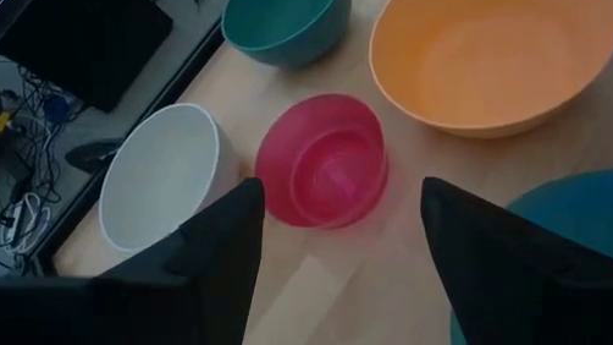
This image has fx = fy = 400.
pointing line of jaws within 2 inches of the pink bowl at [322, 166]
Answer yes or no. No.
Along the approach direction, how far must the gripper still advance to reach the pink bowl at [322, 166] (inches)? Estimated 9.4 inches.
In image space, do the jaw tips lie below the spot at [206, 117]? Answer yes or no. Yes.
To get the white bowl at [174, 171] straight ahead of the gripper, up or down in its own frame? Go down.
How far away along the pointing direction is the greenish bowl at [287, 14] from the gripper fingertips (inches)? Approximately 15.3 inches.
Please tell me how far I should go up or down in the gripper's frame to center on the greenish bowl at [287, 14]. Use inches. 0.9 inches up in the wrist view.
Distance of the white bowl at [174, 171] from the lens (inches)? Looks like 17.3 inches.
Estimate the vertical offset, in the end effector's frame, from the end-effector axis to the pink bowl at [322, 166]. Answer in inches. It's 4.1 inches down.
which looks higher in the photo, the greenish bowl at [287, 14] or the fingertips In the photo, the greenish bowl at [287, 14] appears higher than the fingertips.
